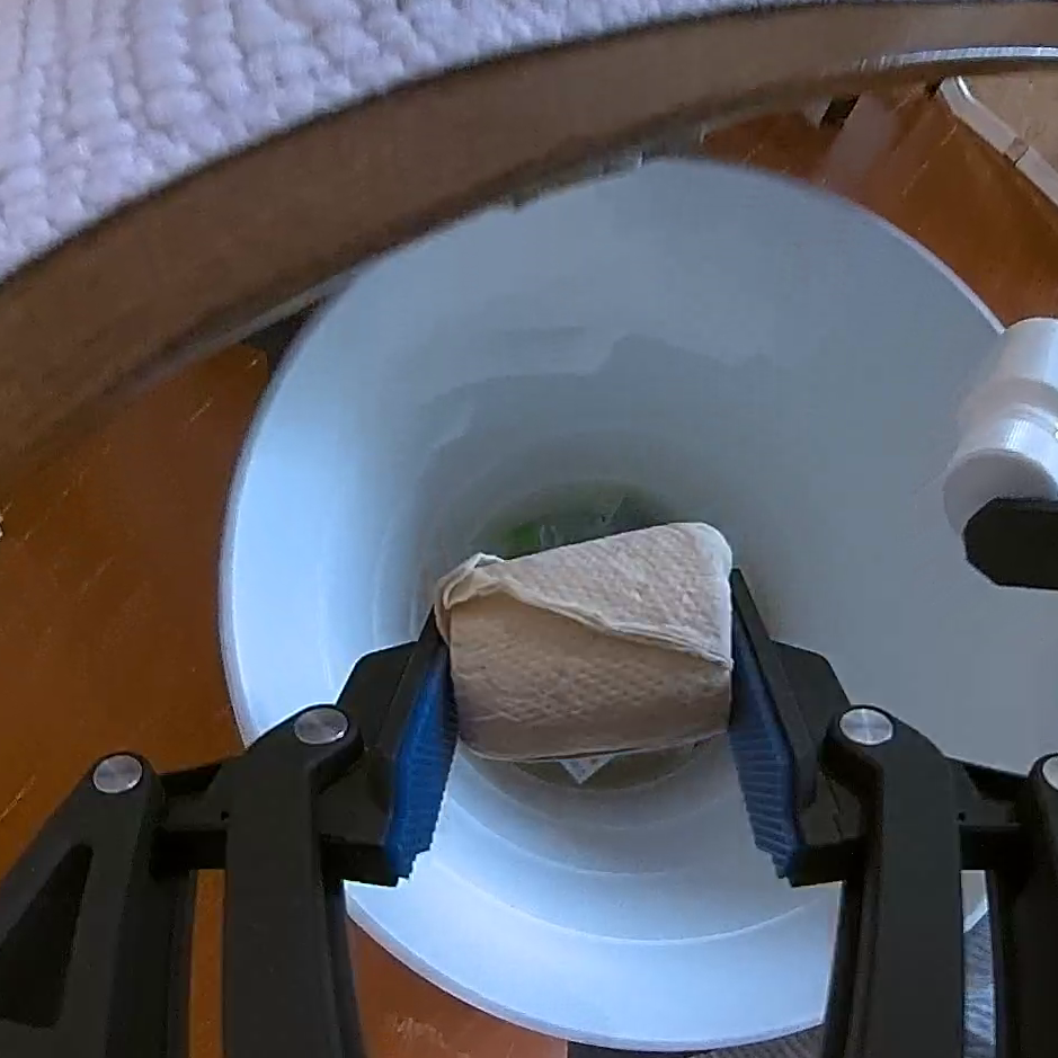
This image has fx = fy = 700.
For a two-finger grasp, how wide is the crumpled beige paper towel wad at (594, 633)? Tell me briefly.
1.5 inches

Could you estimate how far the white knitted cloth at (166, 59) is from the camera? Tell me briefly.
Close to 3.9 inches.

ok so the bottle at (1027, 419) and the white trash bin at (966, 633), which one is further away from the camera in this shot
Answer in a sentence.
The farther one is the white trash bin.

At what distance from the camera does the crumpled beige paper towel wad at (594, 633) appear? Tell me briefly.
About 3.4 inches.

